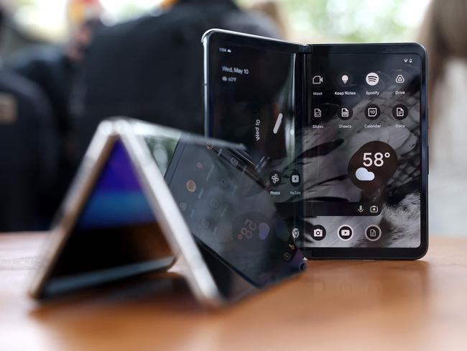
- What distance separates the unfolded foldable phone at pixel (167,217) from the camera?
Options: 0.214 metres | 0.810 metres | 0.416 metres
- 0.416 metres
